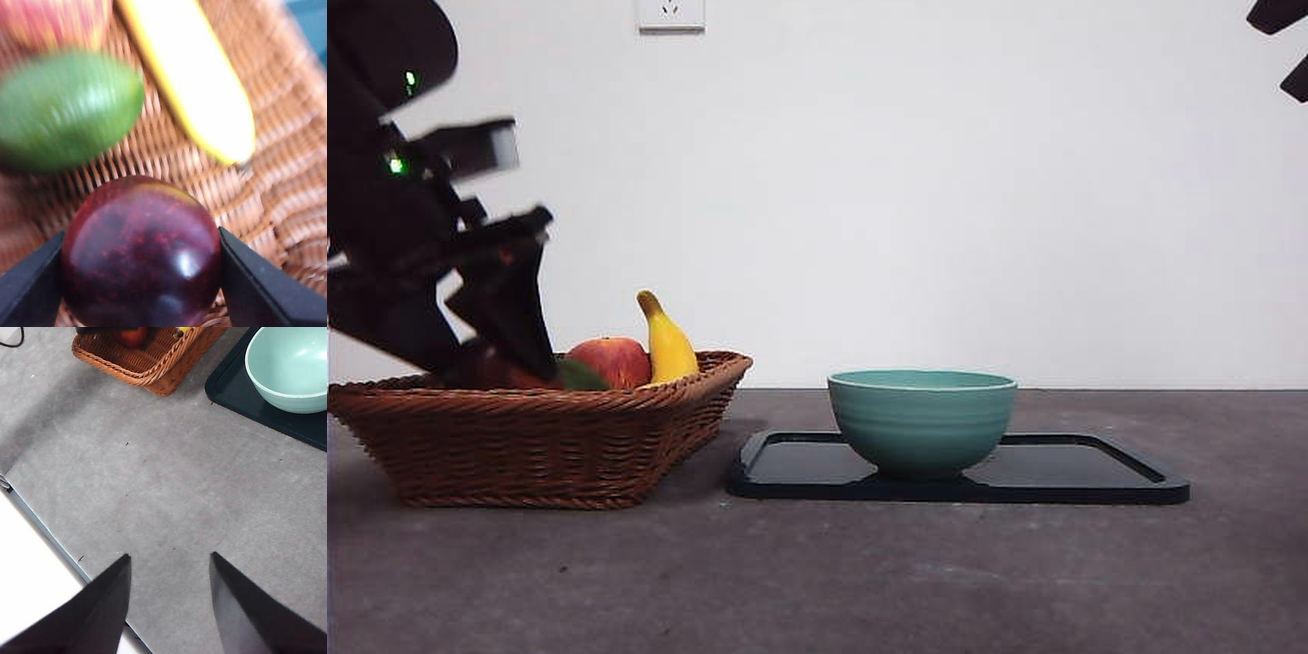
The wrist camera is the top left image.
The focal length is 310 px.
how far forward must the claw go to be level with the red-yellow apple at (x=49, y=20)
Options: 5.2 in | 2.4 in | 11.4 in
2.4 in
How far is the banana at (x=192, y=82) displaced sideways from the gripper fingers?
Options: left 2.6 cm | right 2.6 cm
right 2.6 cm
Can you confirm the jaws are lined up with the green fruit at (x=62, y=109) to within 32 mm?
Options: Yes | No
No
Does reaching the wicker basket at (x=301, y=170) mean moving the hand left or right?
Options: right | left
right
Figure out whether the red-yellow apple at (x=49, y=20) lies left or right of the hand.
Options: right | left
left
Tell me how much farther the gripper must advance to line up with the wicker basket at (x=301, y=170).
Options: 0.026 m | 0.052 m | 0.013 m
0.052 m
